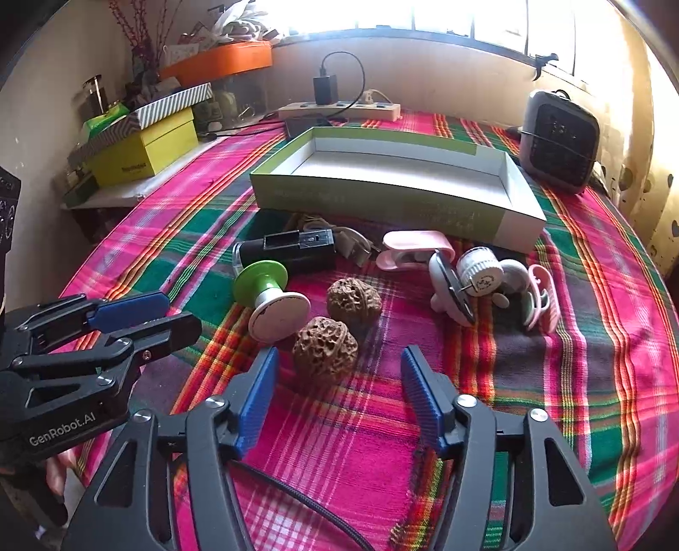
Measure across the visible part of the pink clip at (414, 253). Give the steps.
Actual size ~ 2.4 cm
Endpoints: (414, 230), (415, 269)
Size in the image = sqrt((415 - 414)**2 + (269 - 230)**2) = 39 px
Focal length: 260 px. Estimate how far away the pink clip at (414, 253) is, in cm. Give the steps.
Distance from the camera = focal length * actual size / size in the image = 260 * 2.4 / 39 = 16.0 cm
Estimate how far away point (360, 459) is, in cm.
9.6
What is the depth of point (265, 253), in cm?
15.5
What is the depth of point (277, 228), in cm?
20.6
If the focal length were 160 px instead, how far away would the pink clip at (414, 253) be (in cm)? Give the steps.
Distance from the camera = focal length * actual size / size in the image = 160 * 2.4 / 39 = 9.8 cm
